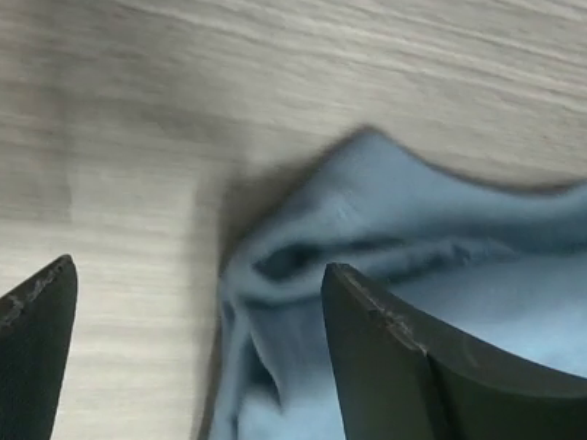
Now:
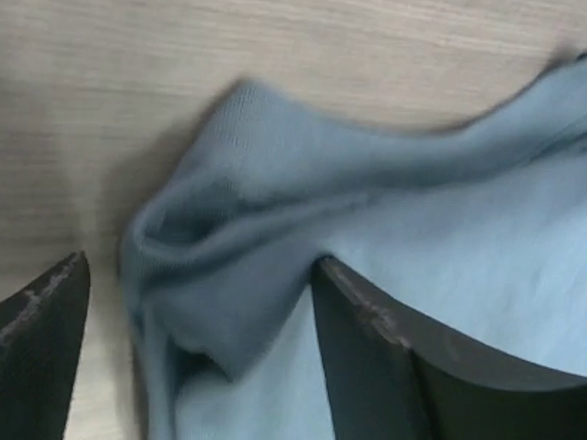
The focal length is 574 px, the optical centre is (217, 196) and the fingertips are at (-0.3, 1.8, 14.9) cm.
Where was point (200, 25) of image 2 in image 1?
[343, 74]
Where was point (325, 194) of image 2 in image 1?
[417, 238]
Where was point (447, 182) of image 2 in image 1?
[540, 243]
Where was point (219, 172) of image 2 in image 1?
[324, 210]
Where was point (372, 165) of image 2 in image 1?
[468, 216]
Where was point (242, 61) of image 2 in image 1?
[373, 110]
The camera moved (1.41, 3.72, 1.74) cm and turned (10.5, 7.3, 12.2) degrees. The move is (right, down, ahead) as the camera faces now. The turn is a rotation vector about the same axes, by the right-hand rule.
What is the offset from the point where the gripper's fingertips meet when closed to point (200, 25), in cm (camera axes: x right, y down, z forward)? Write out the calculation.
Same point in image 1: (343, 74)
Lens distortion: small
Corrected for the turn = (343, 74) rotated by (-10.5, -7.3, -12.2) degrees = (250, 166)
Parallax in y = 166 - 25 = 141 px
Pixels from centre = 166 - 196 = -30 px
Depth = (focal length * move down - pixels from centre * move ahead) / parallax = (574 * 3.72 - (-30) * 1.74) / 141 = (2135.28 - (-52.2)) / 141 = 2187.48 / 141 = 15.5 cm
Right of the camera = (x - centre x) * depth / focal length = (200 - 217) * 15.5 / 574 = -0.5 cm
Down from the camera = (y - centre y) * depth / focal length = (25 - 196) * 15.5 / 574 = -4.6 cm
From the fingertips = (right, down, depth) - fingertips = (-0.5, -4.6, 15.5) - (-0.3, 1.8, 14.9) = (-0.2, -6.4, 0.6) cm
If I closed now, would that point be between the fingertips? no
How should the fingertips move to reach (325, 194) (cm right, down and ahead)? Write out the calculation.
Same point in image 1: (417, 238)
Lens distortion: small
Corrected for the turn = (417, 238) rotated by (-10.5, -7.3, -12.2) degrees = (357, 307)
Parallax in y = 307 - 194 = 113 px
Pixels from centre = 307 - 196 = 111 px
Depth = (focal length * move down - pixels from centre * move ahead) / parallax = (574 * 3.72 - 111 * 1.74) / 113 = (2135.28 - 193.14) / 113 = 1942.14 / 113 = 17.2 cm
Right of the camera = (x - centre x) * depth / focal length = (325 - 217) * 17.2 / 574 = 3.2 cm
Down from the camera = (y - centre y) * depth / focal length = (194 - 196) * 17.2 / 574 = -0.1 cm
From the fingertips = (right, down, depth) - fingertips = (3.2, -0.1, 17.2) - (-0.3, 1.8, 14.9) = (3.5, -1.9, 2.3) cm
If I closed now, would that point be between the fingertips? no
